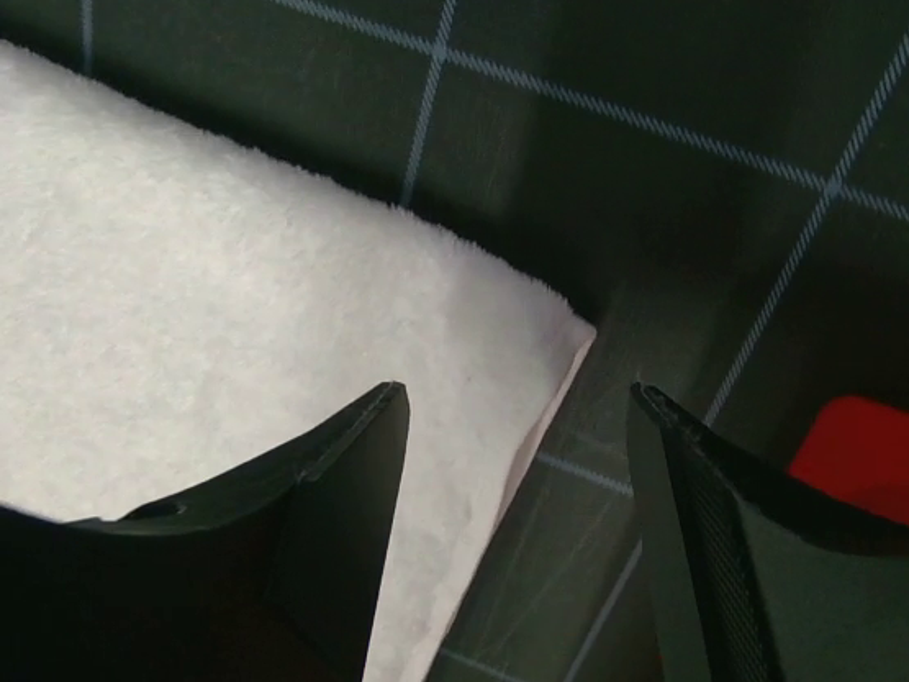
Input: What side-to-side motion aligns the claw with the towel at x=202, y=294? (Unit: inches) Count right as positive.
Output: -3.9
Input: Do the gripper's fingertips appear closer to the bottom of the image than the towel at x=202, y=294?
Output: yes
